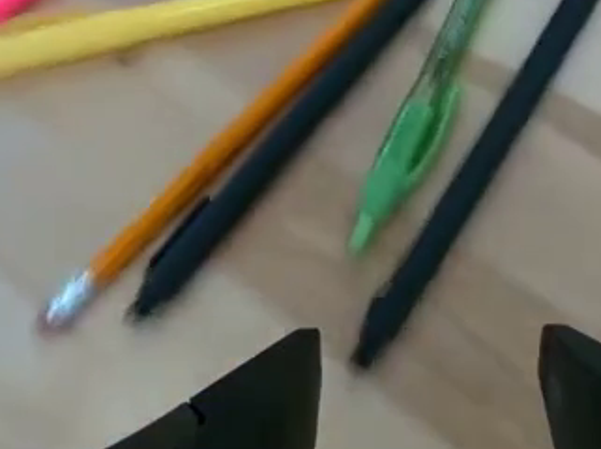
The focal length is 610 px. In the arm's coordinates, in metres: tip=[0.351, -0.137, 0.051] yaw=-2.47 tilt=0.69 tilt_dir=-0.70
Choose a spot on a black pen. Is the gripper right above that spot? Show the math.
Black pen: pixel (394, 304)
Where the gripper would land: (452, 389)
Offset right in the picture ≈ -0.015 m
Offset up in the picture ≈ 0.023 m
Picture right, in the arm's axes = (cos(yaw), sin(yaw)) = (cos(-2.47), sin(-2.47)) = (-0.783, -0.622)
Picture up, in the arm's axes = (-sin(yaw), cos(yaw)) = (0.622, -0.783)
Move = offset right × picture right + offset up × picture up = -0.015 × (-0.783, -0.622) + 0.023 × (0.622, -0.783) = (0.026, -0.009) m
Goal = tip + move = (0.351, -0.137) + (0.026, -0.009) = (0.377, -0.146) m
Distance to move = √(0.026² + (-0.009)²) = 0.028 m
Lined up (within 0.02 m)? 0.028 ≥ 0.02, so no
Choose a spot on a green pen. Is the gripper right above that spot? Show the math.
Green pen: pixel (418, 133)
Where the gripper would land: (452, 389)
Offset right in the picture ≈ -0.006 m
Offset up in the picture ≈ 0.073 m
Picture right, in the arm's axes = (cos(yaw), sin(yaw)) = (cos(-2.47), sin(-2.47)) = (-0.783, -0.622)
Picture up, in the arm's axes = (-sin(yaw), cos(yaw)) = (0.622, -0.783)
Move = offset right × picture right + offset up × picture up = -0.006 × (-0.783, -0.622) + 0.073 × (0.622, -0.783) = (0.050, -0.053) m
Goal = tip + move = (0.351, -0.137) + (0.050, -0.053) = (0.401, -0.190) m
Distance to move = √(0.050² + (-0.053)²) = 0.073 m
Lined up (within 0.02 m)? 0.073 ≥ 0.02, so no
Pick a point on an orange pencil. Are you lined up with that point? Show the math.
Orange pencil: pixel (94, 279)
Where the gripper would land: (452, 389)
Offset right in the picture ≈ -0.103 m
Offset up in the picture ≈ 0.033 m
Picture right, in the arm's axes = (cos(yaw), sin(yaw)) = (cos(-2.47), sin(-2.47)) = (-0.783, -0.622)
Picture up, in the arm's axes = (-sin(yaw), cos(yaw)) = (0.622, -0.783)
Move = offset right × picture right + offset up × picture up = -0.103 × (-0.783, -0.622) + 0.033 × (0.622, -0.783) = (0.101, 0.038) m
Goal = tip + move = (0.351, -0.137) + (0.101, 0.038) = (0.452, -0.099) m
Distance to move = √(0.101² + 0.038²) = 0.108 m
Lined up (within 0.02 m)? 0.108 ≥ 0.02, so no
